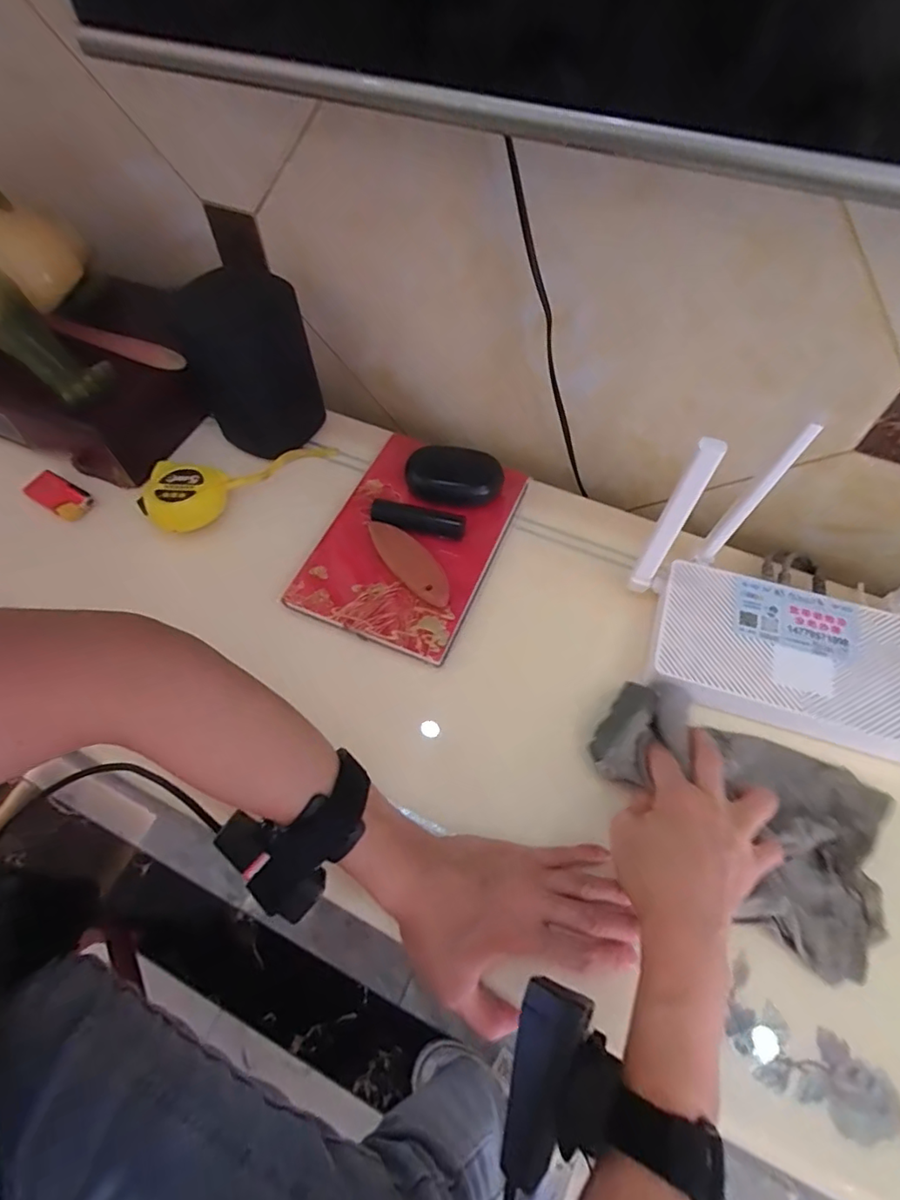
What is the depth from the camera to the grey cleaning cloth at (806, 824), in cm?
38.4
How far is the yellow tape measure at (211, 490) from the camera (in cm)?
54.7
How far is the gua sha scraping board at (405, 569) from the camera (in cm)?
48.3
